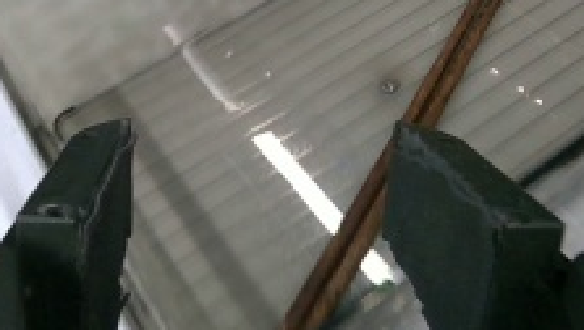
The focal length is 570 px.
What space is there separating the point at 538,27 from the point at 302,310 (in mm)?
161

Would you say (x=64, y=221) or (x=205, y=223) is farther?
(x=205, y=223)

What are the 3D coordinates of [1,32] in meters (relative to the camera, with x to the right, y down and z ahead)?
(-0.104, -0.047, 0.189)

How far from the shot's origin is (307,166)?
22.7 cm

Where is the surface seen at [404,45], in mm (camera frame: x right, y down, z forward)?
(48, -52, 256)

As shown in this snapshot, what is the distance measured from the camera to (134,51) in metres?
0.242

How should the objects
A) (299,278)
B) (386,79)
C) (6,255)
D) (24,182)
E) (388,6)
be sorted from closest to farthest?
1. (6,255)
2. (299,278)
3. (24,182)
4. (386,79)
5. (388,6)

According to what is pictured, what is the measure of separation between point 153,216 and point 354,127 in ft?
0.288

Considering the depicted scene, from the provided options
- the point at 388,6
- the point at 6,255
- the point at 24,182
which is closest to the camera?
the point at 6,255

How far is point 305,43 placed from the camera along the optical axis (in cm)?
25.8

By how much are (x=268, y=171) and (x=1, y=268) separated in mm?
165

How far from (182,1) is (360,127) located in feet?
0.304

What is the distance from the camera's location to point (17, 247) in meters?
0.067

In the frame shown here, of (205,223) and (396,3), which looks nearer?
(205,223)

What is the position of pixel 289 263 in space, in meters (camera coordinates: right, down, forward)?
(-0.002, 0.035, 0.208)

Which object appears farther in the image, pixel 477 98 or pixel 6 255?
pixel 477 98

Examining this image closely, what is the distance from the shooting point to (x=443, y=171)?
8.9cm

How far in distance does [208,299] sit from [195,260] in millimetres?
15

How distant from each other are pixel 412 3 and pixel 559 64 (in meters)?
0.065

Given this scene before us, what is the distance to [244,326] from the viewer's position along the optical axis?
19.7 centimetres

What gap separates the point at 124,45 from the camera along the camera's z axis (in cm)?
23.6

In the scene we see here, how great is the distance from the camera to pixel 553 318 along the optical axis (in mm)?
75

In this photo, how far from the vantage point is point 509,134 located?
0.233 metres
